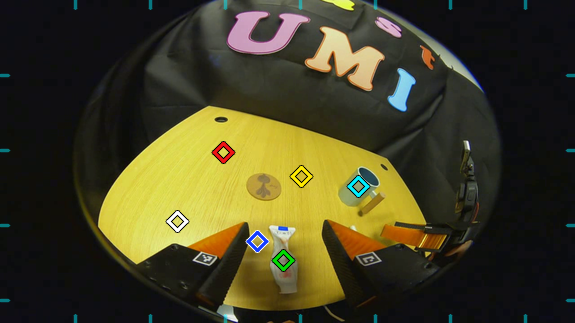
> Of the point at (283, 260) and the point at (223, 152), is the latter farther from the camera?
Yes.
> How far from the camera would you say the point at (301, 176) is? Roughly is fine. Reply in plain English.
The distance between the camera and the point at (301, 176) comes out to 39 cm.
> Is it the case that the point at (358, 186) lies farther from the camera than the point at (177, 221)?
Yes.
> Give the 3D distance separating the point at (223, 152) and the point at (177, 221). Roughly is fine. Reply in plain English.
The Euclidean distance from the point at (223, 152) to the point at (177, 221) measures 24 cm.
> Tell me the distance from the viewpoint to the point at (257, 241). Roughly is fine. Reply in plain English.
The point at (257, 241) is at a depth of 22 cm.
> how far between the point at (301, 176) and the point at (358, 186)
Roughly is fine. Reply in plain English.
The point at (358, 186) lies at a distance from the point at (301, 176) of about 16 cm.
